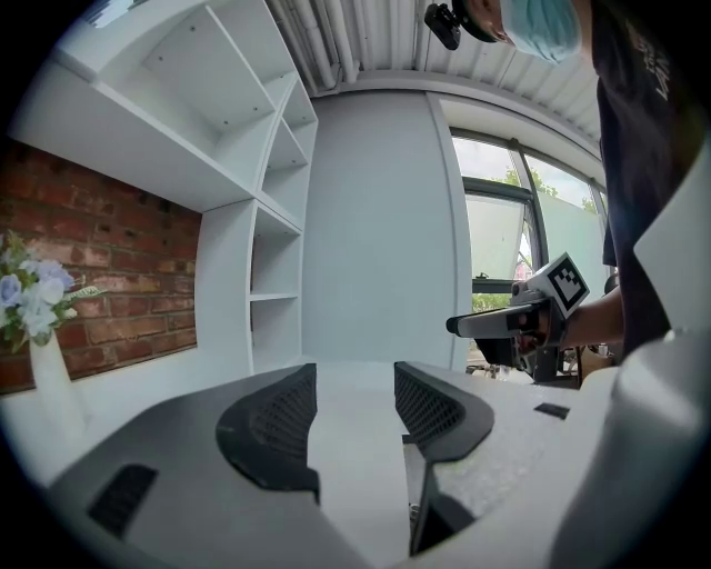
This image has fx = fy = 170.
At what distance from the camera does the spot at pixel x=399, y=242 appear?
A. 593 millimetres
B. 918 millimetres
B. 918 millimetres
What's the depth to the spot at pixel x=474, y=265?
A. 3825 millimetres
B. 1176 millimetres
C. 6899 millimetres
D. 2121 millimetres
B. 1176 millimetres
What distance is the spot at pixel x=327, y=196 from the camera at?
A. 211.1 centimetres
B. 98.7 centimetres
B. 98.7 centimetres
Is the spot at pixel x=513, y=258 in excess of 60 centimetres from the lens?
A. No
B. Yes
B. Yes
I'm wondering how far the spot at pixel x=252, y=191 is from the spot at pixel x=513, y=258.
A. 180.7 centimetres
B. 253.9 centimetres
A. 180.7 centimetres
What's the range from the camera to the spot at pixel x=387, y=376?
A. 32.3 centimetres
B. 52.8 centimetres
B. 52.8 centimetres
